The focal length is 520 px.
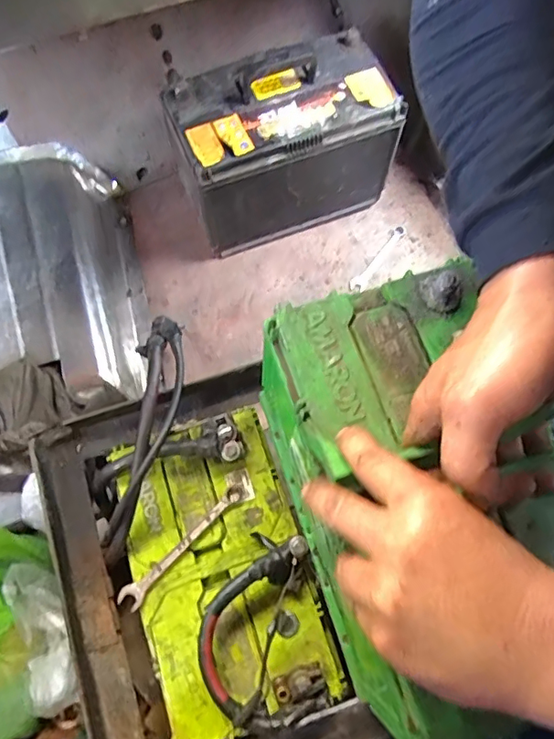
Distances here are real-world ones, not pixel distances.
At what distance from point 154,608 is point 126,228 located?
59.8cm

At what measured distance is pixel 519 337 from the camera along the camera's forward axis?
24.9 cm

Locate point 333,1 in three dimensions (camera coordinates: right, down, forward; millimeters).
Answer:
(90, -586, 833)

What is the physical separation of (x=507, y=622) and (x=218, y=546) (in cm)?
35.1

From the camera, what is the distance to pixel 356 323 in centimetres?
37.9

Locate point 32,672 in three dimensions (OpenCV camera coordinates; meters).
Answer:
(-0.281, 0.349, 0.602)

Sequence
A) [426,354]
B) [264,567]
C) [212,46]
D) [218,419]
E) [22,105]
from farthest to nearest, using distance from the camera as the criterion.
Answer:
[212,46] > [22,105] > [218,419] > [264,567] > [426,354]

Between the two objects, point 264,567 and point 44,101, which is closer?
point 264,567

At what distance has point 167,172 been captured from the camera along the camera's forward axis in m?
0.882

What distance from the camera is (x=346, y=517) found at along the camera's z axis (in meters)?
0.275

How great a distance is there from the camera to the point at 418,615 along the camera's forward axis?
0.234 m

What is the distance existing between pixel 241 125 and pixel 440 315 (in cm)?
44.5

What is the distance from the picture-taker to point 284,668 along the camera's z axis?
48.7 centimetres

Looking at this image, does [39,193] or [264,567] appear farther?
[39,193]

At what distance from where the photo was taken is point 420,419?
300mm

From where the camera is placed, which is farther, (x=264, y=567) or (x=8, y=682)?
(x=8, y=682)

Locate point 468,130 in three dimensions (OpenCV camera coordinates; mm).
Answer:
(107, -133, 292)

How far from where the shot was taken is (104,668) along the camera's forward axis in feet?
1.629

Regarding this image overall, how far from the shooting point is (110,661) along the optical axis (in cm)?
49.7

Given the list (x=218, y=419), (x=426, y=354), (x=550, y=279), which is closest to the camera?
(x=550, y=279)

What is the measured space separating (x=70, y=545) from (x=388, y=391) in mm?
370

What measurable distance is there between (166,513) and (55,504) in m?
0.112

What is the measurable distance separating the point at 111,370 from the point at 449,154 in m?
0.562
